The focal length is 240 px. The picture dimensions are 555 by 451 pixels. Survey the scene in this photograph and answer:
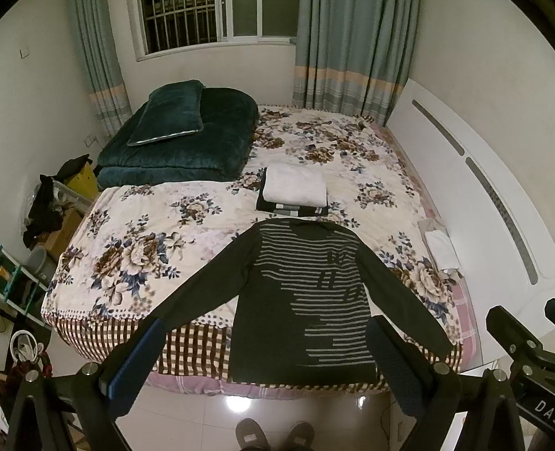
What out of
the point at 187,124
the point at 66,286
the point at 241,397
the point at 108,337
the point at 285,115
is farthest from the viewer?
the point at 285,115

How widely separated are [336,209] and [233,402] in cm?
97.7

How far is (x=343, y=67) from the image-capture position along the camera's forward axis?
1442 millimetres

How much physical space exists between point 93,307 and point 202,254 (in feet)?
1.54

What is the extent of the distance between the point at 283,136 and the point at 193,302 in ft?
3.33

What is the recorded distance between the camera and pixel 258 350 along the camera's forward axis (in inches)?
24.05

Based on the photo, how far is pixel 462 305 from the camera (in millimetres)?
727

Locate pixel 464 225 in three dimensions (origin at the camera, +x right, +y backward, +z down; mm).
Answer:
(882, -875, -24)

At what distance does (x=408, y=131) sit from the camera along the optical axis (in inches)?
54.08

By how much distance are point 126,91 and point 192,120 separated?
4.231 ft

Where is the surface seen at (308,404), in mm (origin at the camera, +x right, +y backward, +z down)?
(155, -863, 809)

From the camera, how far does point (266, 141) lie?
4.170ft

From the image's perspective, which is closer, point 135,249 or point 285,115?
point 135,249

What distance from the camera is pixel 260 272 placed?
2.565 ft

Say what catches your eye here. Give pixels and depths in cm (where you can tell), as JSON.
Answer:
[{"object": "floral sheet", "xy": [137, 231], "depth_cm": 86.4}, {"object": "white headboard", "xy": [472, 183]}]

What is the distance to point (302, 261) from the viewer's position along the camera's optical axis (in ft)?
2.69

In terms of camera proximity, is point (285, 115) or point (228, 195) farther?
point (285, 115)

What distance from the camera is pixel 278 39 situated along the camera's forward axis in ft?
4.76
